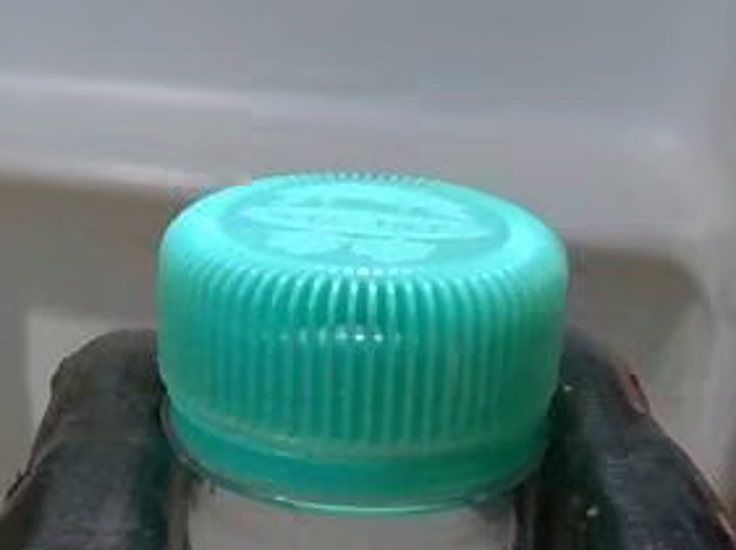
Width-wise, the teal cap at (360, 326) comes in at 0.029 meters.
